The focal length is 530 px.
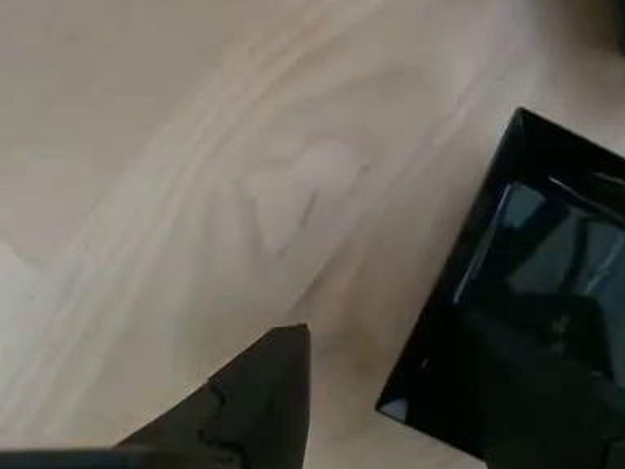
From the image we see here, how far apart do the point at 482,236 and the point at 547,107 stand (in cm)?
3.3

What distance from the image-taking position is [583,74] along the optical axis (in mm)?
115

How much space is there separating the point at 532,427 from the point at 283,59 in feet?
0.284

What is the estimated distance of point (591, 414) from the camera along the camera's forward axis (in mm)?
62

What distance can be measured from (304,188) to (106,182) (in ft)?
0.141

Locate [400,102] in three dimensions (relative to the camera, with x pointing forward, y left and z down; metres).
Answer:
(0.115, -0.019, -0.029)

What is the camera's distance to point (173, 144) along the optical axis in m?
0.116

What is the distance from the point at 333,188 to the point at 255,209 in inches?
0.70

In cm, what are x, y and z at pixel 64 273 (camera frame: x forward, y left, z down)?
(11.7, 5.4, 0.9)

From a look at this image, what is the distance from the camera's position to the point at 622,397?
0.066 metres

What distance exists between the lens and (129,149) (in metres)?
0.116

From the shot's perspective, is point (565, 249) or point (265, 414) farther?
point (565, 249)

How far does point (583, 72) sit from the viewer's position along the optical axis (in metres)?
0.115

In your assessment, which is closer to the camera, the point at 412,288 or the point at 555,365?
the point at 555,365

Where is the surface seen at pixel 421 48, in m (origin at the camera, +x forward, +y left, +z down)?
(0.115, -0.024, -0.041)

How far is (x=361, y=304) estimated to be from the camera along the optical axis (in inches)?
4.56

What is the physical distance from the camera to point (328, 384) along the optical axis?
0.116m

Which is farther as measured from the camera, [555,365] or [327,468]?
[327,468]

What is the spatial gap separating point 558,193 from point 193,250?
79 millimetres

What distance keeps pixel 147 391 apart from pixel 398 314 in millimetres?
58

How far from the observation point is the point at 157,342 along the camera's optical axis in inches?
4.59
